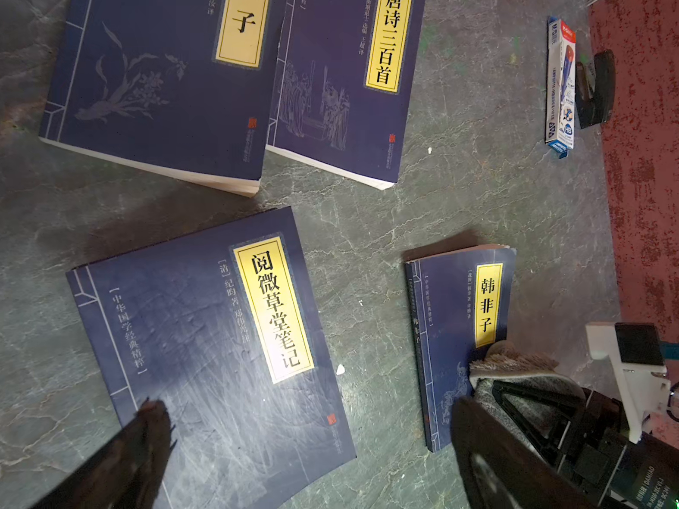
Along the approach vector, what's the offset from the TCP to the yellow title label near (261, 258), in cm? 9.8
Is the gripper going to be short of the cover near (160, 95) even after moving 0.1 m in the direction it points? yep
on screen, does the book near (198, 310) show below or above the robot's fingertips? above
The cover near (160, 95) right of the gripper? nope
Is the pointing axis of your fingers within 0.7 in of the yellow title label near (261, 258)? nope
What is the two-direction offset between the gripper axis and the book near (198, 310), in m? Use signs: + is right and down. (-0.068, 0.023)
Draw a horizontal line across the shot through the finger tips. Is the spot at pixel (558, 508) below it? yep
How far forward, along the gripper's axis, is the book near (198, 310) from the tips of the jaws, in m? 0.079
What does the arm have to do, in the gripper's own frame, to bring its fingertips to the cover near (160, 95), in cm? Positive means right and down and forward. (-9.9, -8.6, 15.1)
